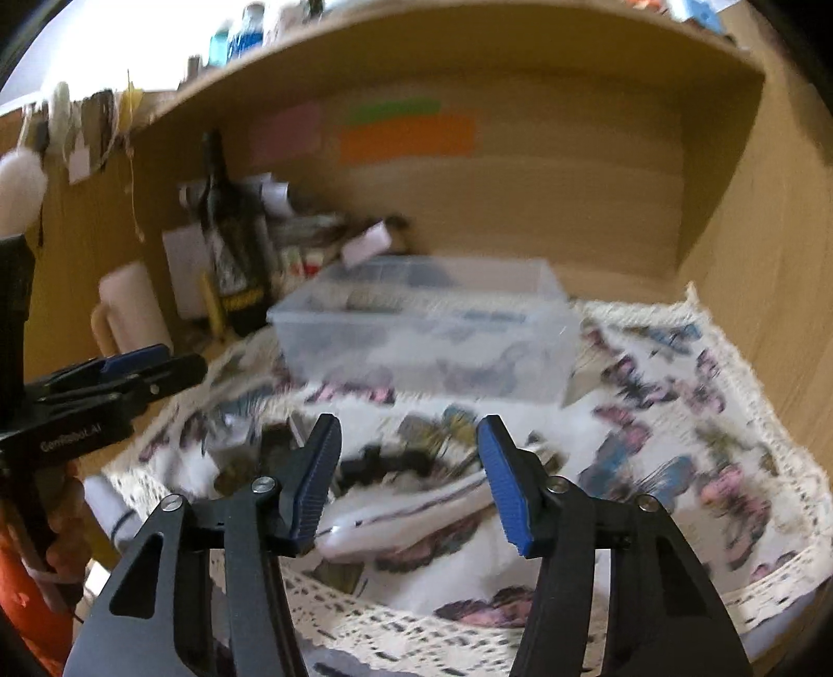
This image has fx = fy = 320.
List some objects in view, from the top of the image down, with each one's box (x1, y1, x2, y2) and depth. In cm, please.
green sticky note: [347, 97, 441, 126], 38.0 cm
pink sticky note: [249, 102, 322, 166], 41.6 cm
orange sticky note: [340, 114, 476, 165], 37.2 cm
dark glass bottle: [199, 130, 271, 336], 32.5 cm
pink sticky note: [341, 221, 392, 270], 40.8 cm
clear plastic container: [268, 257, 580, 404], 22.5 cm
black plastic part: [337, 445, 435, 492], 20.0 cm

